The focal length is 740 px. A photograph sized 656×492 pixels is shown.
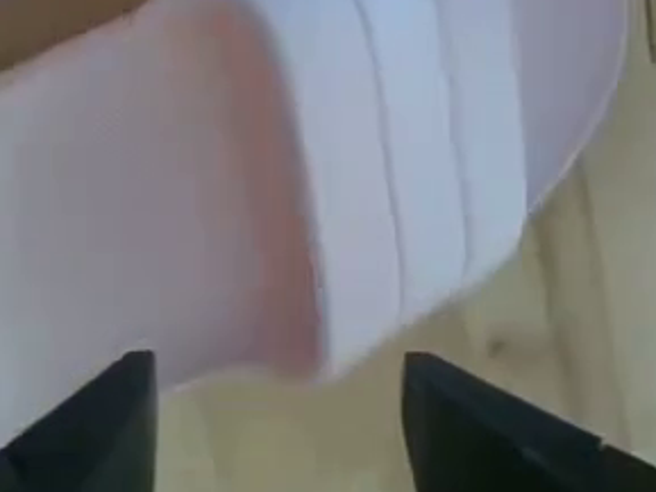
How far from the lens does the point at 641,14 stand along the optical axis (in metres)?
0.257

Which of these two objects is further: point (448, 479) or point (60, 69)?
point (60, 69)

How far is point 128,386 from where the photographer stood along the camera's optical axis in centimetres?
9.2

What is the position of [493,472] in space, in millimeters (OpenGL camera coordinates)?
(17, -24, -80)

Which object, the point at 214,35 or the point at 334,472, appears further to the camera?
the point at 334,472

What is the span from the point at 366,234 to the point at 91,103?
6.6cm

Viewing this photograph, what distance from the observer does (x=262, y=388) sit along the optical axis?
224mm

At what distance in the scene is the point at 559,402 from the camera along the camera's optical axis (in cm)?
28.3

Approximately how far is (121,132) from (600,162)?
0.171 meters

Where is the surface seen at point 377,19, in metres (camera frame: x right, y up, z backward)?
(0.009, 0.046, -0.153)

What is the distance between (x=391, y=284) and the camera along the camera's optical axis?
16.3cm

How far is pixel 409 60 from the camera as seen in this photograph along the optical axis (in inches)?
6.16

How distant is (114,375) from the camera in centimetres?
9.5

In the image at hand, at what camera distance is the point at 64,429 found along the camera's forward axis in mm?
77

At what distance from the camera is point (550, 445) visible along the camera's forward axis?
78 mm

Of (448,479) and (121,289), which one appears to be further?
(121,289)

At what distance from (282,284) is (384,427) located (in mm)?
103

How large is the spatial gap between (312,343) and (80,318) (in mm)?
54

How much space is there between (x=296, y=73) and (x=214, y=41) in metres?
0.021

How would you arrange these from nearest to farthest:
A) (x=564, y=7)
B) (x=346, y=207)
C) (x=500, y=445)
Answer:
1. (x=500, y=445)
2. (x=346, y=207)
3. (x=564, y=7)

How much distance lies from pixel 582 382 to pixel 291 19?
0.642 ft

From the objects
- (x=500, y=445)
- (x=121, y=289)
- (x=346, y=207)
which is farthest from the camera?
(x=121, y=289)

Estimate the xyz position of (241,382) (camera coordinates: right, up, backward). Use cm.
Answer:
(-2.6, -4.1, -22.0)
